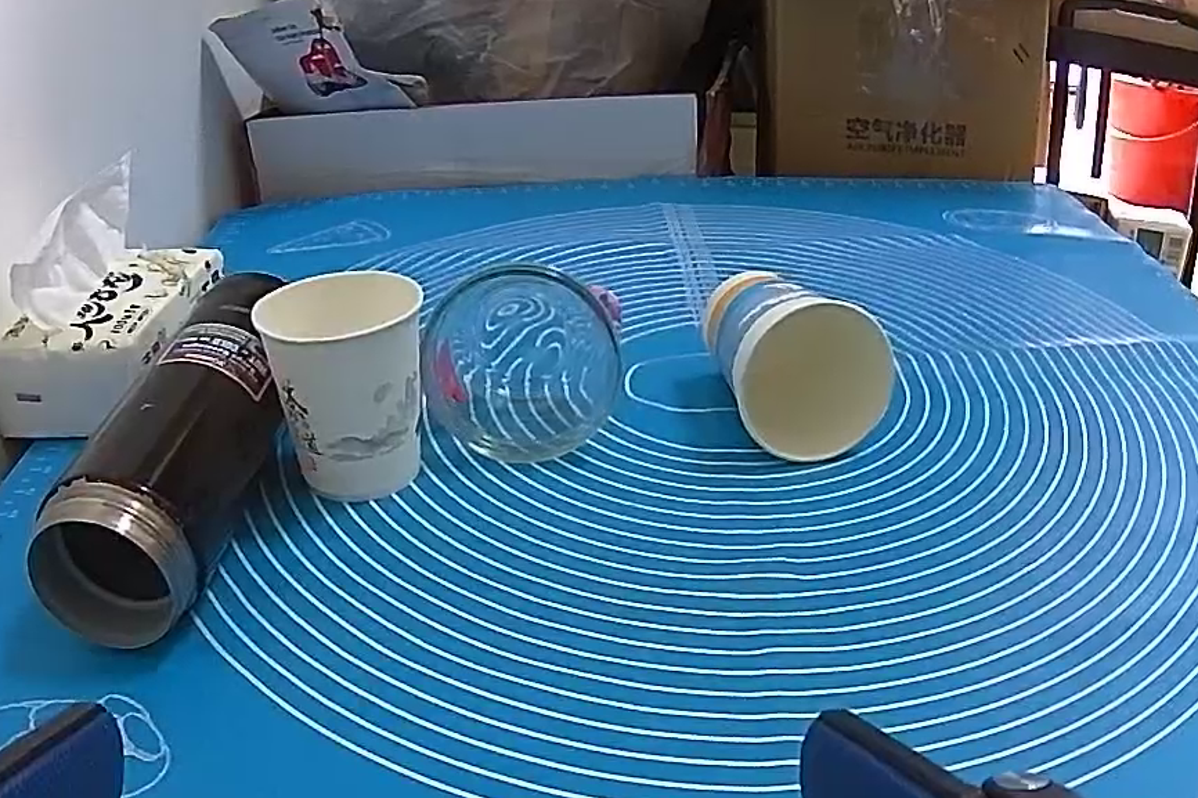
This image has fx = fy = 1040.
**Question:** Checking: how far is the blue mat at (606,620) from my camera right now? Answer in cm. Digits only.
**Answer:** 33.4

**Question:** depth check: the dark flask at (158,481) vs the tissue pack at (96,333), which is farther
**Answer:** tissue pack

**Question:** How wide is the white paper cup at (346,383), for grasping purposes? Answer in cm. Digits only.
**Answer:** 5.4

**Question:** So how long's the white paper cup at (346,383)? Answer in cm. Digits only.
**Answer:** 9.3

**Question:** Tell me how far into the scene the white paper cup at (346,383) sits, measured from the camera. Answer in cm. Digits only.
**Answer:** 37.5

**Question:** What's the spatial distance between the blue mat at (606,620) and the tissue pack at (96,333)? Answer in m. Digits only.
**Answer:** 0.267

